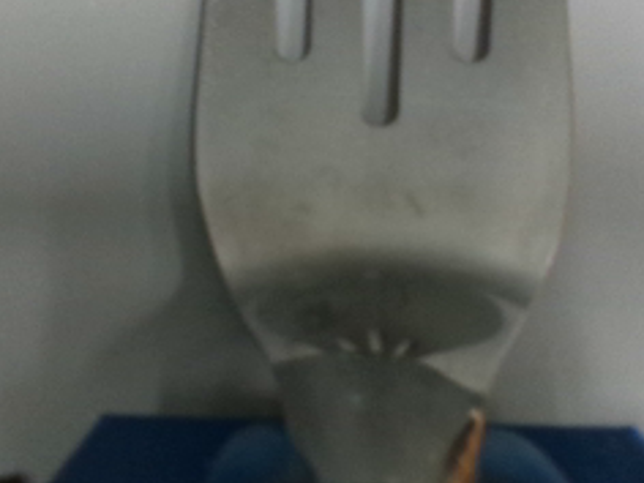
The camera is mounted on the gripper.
**Question:** What distance separates the spot at [192, 45] from the camera?
**Answer:** ~10.0 cm

**Question:** Camera distance of the spot at [369, 271]?
**Answer:** ~8.5 cm

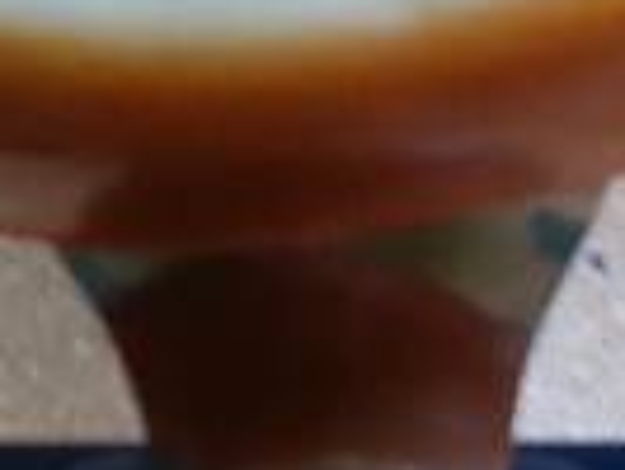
**Question:** What distance separates the spot at [2, 321] from the camera?
**Answer:** ~26.9 cm

**Question:** Camera distance of the spot at [63, 350]?
**Answer:** ~26.9 cm

